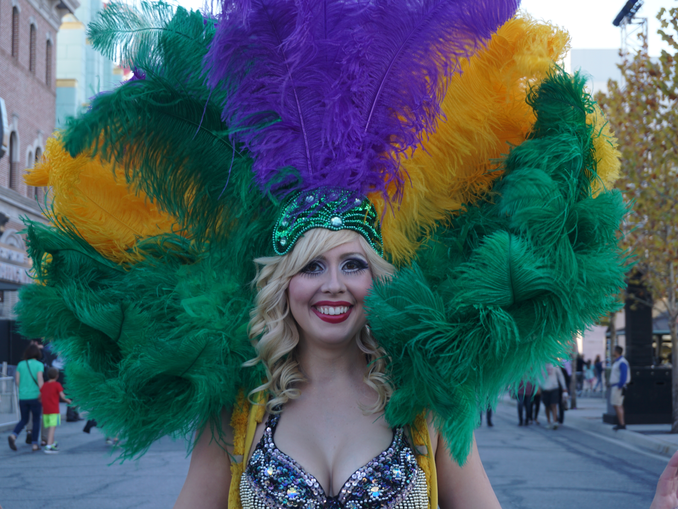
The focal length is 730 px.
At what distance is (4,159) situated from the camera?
2563cm

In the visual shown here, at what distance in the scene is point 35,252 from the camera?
8.05ft

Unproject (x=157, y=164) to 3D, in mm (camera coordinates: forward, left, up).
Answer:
(2543, 632, 314)

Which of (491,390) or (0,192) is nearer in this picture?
(491,390)

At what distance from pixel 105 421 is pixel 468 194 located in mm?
1424

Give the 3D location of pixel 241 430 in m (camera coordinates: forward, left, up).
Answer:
(2.41, 0.32, -0.58)

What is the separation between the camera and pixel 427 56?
7.79 ft

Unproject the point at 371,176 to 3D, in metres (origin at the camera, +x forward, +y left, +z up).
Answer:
(2.40, -0.11, 0.26)

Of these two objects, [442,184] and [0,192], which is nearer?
[442,184]

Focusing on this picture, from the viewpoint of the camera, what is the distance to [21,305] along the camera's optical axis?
2.44m

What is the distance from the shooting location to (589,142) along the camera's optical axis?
2339 mm

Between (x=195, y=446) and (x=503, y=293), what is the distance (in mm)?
1111

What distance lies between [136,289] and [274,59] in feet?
2.95

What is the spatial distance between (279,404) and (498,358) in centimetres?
76

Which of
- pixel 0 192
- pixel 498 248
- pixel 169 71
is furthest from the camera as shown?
pixel 0 192

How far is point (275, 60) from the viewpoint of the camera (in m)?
2.36

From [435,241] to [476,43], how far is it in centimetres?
67

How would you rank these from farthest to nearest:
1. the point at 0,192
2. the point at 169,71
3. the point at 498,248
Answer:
the point at 0,192 > the point at 169,71 > the point at 498,248

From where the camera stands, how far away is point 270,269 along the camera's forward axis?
2433 millimetres

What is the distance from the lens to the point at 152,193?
102 inches

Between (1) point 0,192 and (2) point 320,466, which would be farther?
(1) point 0,192

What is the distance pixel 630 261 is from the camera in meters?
2.34

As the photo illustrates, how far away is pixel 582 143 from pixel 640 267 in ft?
52.3
